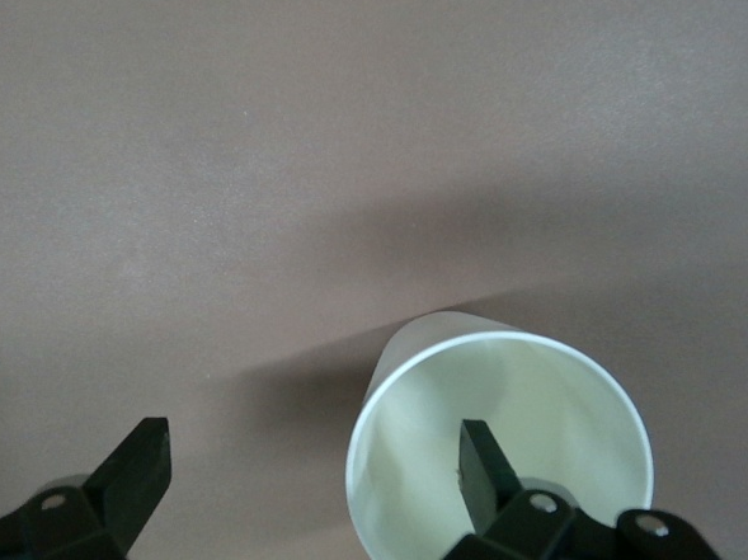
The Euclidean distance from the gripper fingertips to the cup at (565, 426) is 8.8cm.
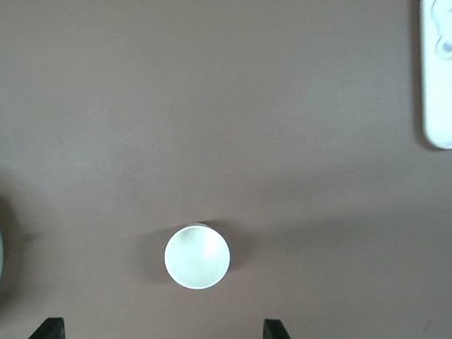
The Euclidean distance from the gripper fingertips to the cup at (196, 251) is 31.3cm.
